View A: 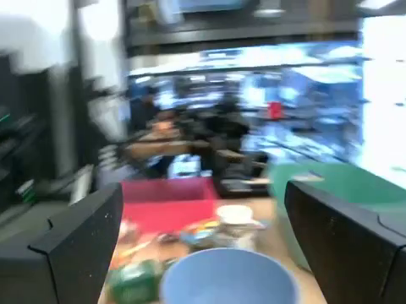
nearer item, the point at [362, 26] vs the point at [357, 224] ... The point at [357, 224].
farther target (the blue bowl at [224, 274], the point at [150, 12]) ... The point at [150, 12].
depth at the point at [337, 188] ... 2.1 feet.
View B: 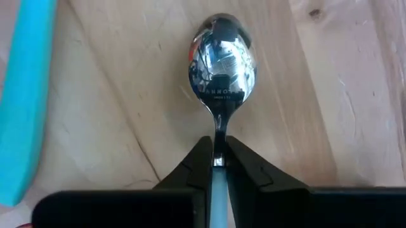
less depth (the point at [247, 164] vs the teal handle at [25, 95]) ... The point at [247, 164].
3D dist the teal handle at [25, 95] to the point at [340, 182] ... 0.6 feet.
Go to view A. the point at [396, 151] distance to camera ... 14.3 feet.
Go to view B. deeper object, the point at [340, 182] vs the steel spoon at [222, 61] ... The point at [340, 182].
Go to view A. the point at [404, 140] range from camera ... 13.8 feet.
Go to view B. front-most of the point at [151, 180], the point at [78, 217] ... The point at [78, 217].
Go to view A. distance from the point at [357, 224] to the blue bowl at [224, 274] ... 1.1 feet.
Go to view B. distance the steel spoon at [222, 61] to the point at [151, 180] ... 0.3 feet.
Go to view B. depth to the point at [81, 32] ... 0.3 feet.
